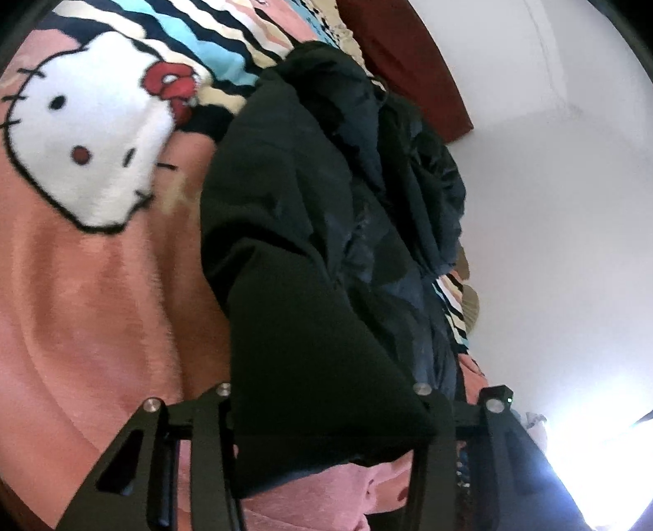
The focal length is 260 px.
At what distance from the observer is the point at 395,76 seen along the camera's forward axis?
130.8cm

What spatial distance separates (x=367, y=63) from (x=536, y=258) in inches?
59.56

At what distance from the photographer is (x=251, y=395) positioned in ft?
0.230

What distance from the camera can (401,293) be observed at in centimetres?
21.4

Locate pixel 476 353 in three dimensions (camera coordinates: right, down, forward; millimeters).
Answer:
(683, 392, 963)

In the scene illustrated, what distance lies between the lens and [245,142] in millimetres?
133

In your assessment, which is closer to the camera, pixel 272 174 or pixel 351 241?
pixel 272 174

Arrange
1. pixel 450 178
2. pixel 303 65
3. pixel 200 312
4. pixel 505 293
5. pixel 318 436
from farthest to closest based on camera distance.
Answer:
pixel 505 293 > pixel 450 178 > pixel 303 65 > pixel 200 312 > pixel 318 436

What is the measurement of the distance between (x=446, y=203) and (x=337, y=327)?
0.947ft

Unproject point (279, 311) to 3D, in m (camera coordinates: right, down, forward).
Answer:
(-0.017, 0.016, 0.090)

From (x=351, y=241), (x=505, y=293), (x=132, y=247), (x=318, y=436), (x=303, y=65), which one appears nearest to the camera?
(x=318, y=436)

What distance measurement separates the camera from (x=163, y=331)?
0.314 feet

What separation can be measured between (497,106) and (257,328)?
7.686ft

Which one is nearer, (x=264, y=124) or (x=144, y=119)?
(x=144, y=119)

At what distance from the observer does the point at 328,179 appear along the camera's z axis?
0.172m

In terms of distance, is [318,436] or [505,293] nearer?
[318,436]

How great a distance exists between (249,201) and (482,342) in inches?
47.15

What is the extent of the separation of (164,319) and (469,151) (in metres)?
2.083

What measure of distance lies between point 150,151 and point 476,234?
149.7cm

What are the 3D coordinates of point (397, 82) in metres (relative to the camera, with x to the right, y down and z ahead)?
(0.476, -1.239, 1.345)

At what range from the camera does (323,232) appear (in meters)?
0.144

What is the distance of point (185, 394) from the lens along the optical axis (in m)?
0.096

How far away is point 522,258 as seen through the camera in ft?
3.314
